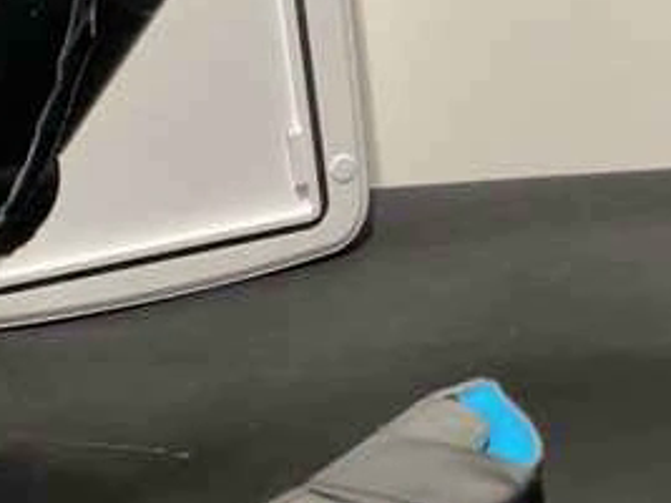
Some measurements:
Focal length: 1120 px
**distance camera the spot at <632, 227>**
roughly 25.9 in

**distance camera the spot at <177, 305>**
roughly 25.0 in

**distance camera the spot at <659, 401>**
roughly 18.3 in

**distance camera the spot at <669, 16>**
roughly 27.6 in

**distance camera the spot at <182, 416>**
roughly 19.9 in

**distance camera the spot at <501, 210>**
roughly 28.0 in

